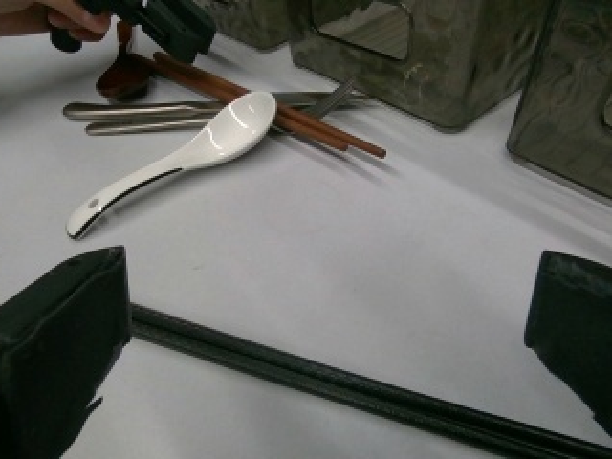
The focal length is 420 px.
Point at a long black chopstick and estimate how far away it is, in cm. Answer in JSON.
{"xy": [492, 433], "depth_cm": 12.6}
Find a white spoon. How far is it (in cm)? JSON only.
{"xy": [236, 129], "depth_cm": 23.7}
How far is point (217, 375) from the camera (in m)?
0.155
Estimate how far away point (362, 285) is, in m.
0.172
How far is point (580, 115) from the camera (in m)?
0.170
